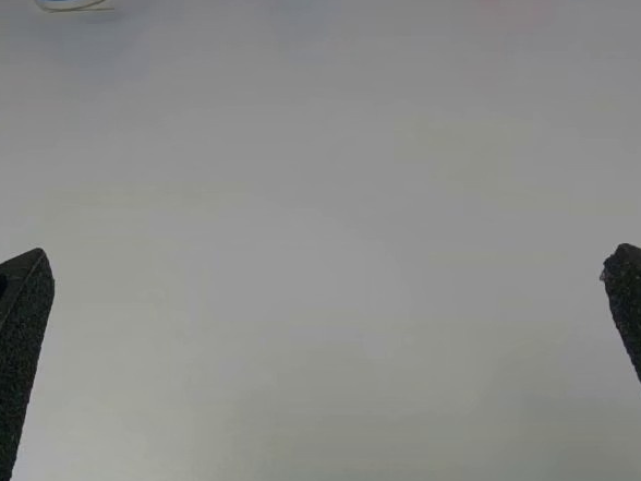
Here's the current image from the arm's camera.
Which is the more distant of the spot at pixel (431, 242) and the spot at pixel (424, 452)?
spot at pixel (431, 242)

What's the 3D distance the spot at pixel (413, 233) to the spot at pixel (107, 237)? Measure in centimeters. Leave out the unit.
14.3

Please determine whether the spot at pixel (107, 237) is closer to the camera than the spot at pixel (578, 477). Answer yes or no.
No.

